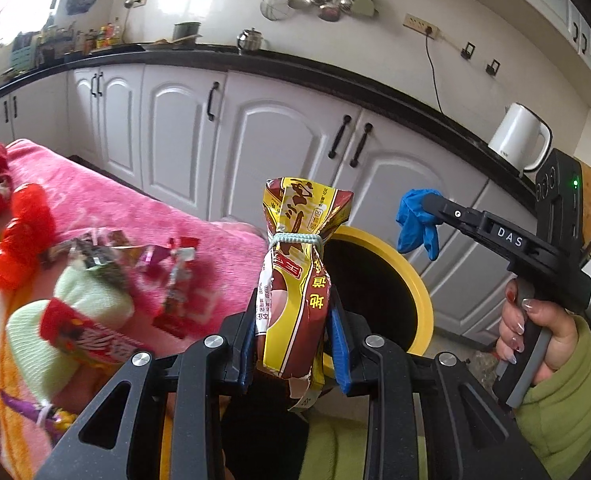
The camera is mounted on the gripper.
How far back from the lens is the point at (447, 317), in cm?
The camera is 80.8 cm from the point at (447, 317).
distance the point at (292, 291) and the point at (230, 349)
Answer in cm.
My estimate is 3.6 cm.
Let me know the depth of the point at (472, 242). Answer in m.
0.610 m.
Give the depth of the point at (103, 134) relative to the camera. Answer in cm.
About 85.7 cm.
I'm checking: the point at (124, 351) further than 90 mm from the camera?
yep
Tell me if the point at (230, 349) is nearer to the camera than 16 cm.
yep
